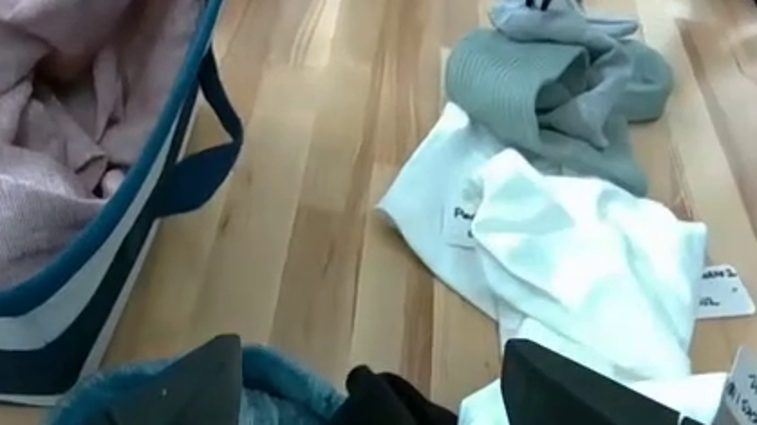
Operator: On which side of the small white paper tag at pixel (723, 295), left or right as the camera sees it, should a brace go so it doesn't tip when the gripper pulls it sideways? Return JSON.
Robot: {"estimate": "left"}
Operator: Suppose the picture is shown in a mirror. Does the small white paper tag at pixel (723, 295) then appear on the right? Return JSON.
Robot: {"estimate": "no"}
